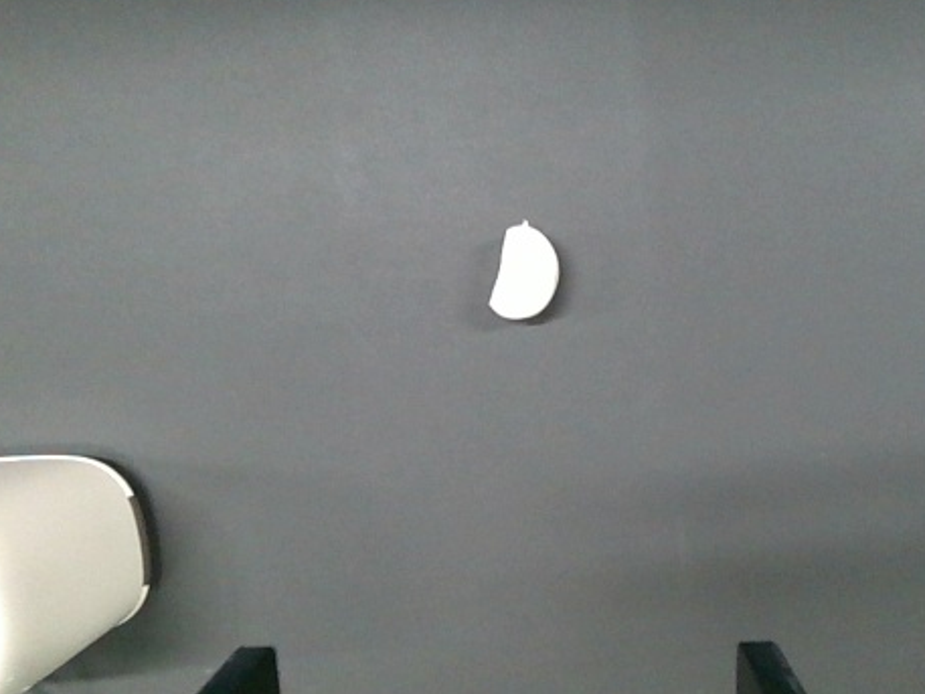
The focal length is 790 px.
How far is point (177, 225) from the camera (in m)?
0.564
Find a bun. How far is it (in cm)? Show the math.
Pixel: (527, 276)
Endpoints: (517, 320), (538, 230)
Apparent span = sqrt((538 - 517)^2 + (320 - 230)^2) = 92 px
True span: about 6.5 cm
Depth = focal length * true span / apparent span = 790 * 6.5 / 92 = 55.8 cm
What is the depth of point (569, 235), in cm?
56.1
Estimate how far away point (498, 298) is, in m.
0.552
